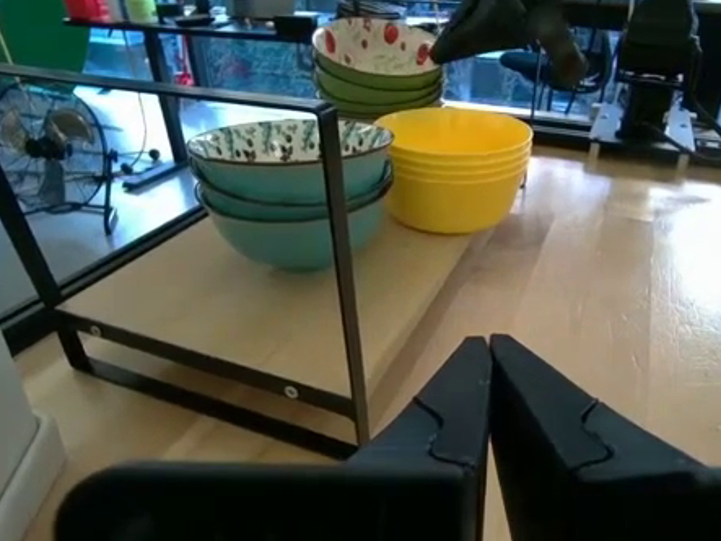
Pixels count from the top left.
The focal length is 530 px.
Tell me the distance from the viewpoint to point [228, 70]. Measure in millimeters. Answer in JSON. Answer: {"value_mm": 3686}
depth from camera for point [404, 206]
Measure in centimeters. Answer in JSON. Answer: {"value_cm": 37.2}
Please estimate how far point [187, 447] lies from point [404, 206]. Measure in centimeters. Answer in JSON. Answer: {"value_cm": 20.1}
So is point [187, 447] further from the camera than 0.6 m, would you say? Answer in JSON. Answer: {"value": false}
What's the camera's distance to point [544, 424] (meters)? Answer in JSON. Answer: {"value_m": 0.065}
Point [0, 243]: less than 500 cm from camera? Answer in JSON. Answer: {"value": true}
